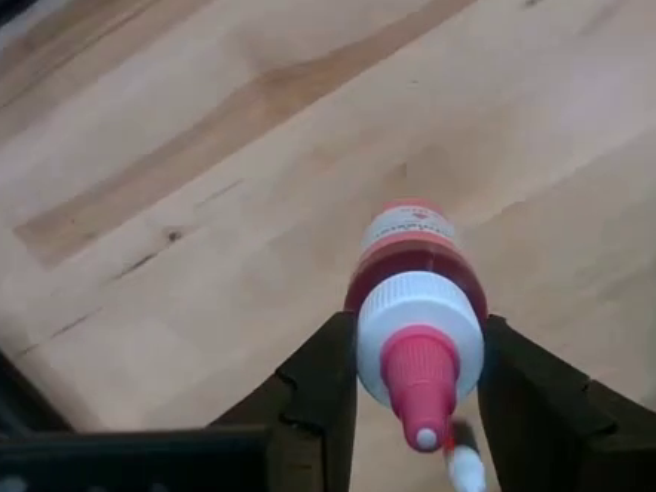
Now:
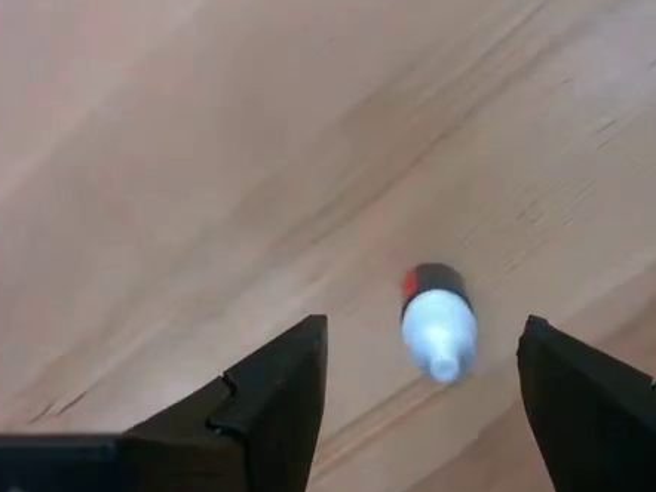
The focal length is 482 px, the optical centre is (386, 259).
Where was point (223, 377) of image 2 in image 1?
on the gripper
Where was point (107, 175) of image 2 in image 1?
hidden
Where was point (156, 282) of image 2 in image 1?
hidden
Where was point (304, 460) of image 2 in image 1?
on the gripper
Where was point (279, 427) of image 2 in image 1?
on the gripper
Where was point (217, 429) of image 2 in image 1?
on the gripper
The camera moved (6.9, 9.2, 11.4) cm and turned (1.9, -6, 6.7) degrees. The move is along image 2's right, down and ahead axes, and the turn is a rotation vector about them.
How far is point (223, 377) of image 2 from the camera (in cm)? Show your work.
Match in image 1: it moves with the camera, so can't triangulate
Depth by eye ≈ 7.4 cm
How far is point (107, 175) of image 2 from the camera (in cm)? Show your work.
Match in image 1: hidden, so can't triangulate
Depth by eye ≈ 14.2 cm
